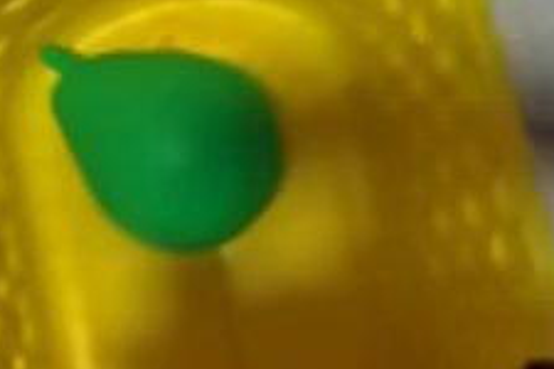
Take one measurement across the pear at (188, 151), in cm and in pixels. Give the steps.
True size ≈ 6.7 cm
Edges: (71, 146), (282, 155)
Size in the image = √((282 − 71)² + (155 − 146)²) = 211 px
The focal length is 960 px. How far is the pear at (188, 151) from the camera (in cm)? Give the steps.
Distance from the camera = focal length × true size / size in the image = 960 × 6.7 / 211 = 30.5 cm
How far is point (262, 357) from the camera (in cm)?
32.6
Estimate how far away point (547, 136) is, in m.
0.33
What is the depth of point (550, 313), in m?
0.23
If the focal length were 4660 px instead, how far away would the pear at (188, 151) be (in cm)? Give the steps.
Distance from the camera = focal length × true size / size in the image = 4660 × 6.7 / 211 = 148.0 cm
